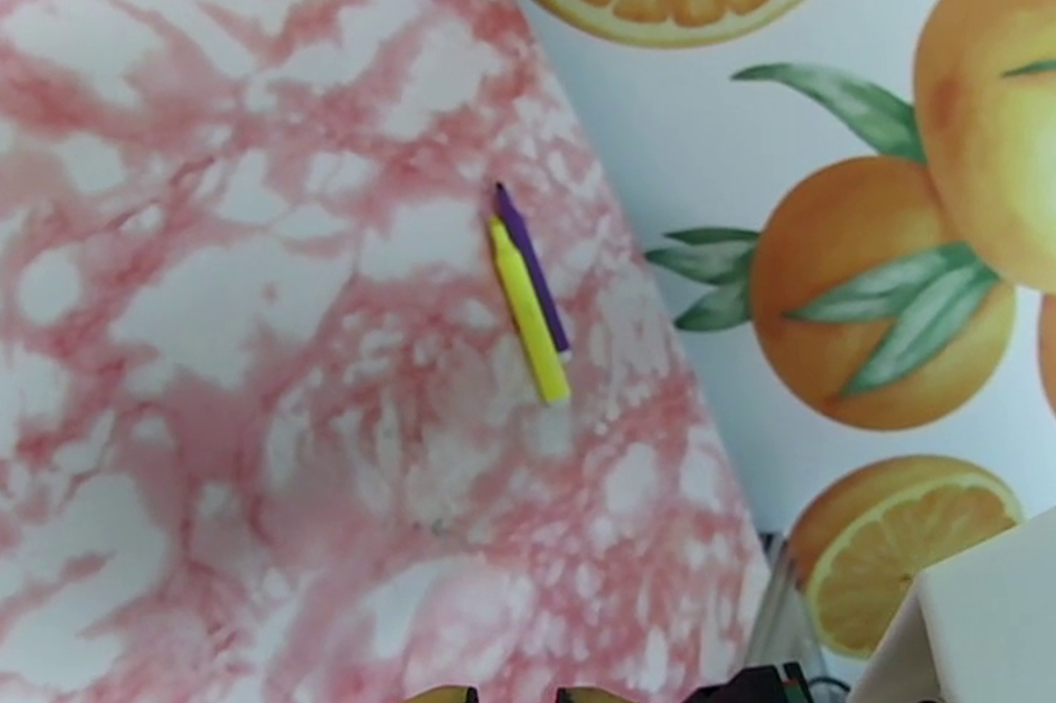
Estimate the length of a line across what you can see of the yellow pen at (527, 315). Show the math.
Actual span ≈ 11.9 cm
Edges: (492, 217), (558, 400)
Apparent span = sqrt((558 - 492)^2 + (400 - 217)^2) = 195 px
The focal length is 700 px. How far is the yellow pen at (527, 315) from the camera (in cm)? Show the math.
Depth = focal length * actual span / apparent span = 700 * 11.9 / 195 = 42.7 cm
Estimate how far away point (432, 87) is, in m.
0.42
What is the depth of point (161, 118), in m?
0.26
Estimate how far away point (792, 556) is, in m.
0.72
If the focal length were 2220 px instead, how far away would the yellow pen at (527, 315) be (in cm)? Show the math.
Depth = focal length * actual span / apparent span = 2220 * 11.9 / 195 = 135.5 cm
